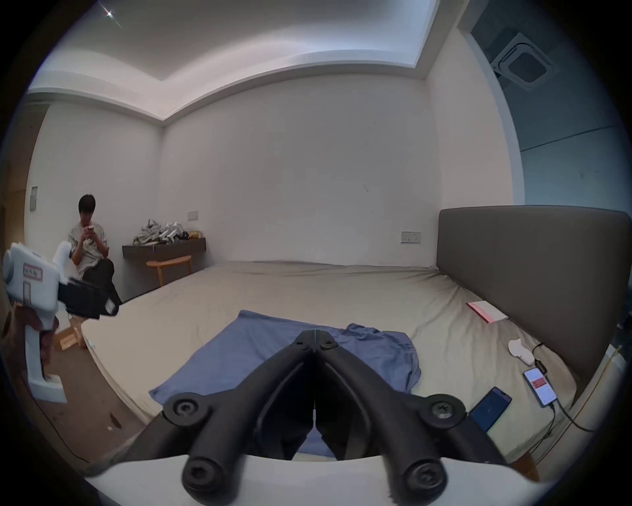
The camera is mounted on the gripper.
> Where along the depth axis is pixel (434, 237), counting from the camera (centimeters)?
Around 137.7 centimeters.
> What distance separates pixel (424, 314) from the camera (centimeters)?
Looks like 69.5 centimeters.
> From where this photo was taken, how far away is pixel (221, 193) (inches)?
About 64.6 inches from the camera.
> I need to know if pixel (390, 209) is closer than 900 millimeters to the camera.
No
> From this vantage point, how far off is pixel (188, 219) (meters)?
Close to 1.768 meters.
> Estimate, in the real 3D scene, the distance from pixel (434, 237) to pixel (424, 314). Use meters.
~0.950 meters
